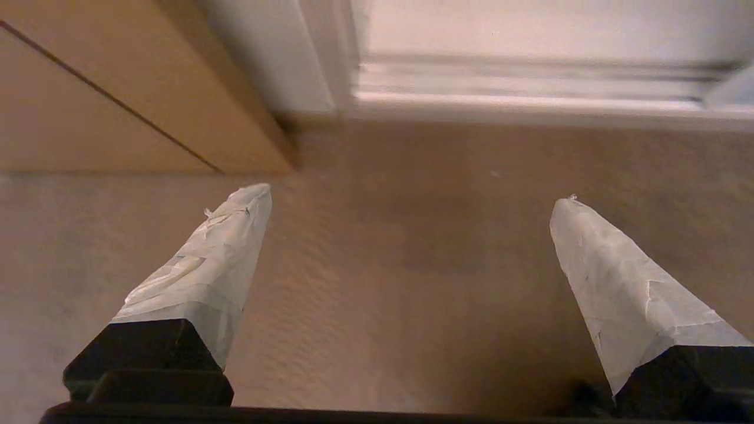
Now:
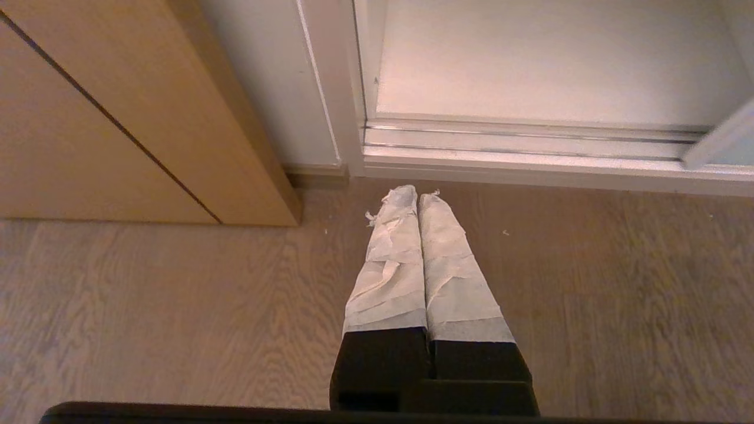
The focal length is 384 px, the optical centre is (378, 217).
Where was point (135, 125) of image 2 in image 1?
[130, 98]
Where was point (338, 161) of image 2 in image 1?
[330, 107]
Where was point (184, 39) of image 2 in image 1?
[173, 28]
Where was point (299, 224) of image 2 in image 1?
[295, 169]
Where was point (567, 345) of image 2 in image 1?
[544, 276]
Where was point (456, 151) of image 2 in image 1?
[448, 93]
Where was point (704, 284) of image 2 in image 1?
[674, 217]
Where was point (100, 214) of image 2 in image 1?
[102, 167]
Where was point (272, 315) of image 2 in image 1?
[278, 257]
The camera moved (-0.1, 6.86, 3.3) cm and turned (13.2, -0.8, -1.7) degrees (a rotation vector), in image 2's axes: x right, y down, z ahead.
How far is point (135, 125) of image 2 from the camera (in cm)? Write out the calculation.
Match in image 1: (130, 98)
Lens distortion: small
With the camera's turn undone = (130, 98) rotated by (-13.2, 0.8, 1.7) degrees = (150, 184)
Parallax in y = 184 - 125 = 59 px
Pixels from centre = 184 - 217 = -33 px
Depth = (focal length * move down - pixels from centre * move ahead) / parallax = (384 * 6.86 - (-33) * 3.3) / 59 = (2634.24 - (-108.9)) / 59 = 2743.14 / 59 = 46.5 cm
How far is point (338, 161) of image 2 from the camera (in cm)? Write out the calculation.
Match in image 1: (330, 107)
Lens distortion: small
With the camera's turn undone = (330, 107) rotated by (-13.2, 0.8, 1.7) degrees = (339, 197)
Parallax in y = 197 - 161 = 36 px
Pixels from centre = 197 - 217 = -20 px
Depth = (focal length * move down - pixels from centre * move ahead) / parallax = (384 * 6.86 - (-20) * 3.3) / 36 = (2634.24 - (-66)) / 36 = 2700.24 / 36 = 75.0 cm
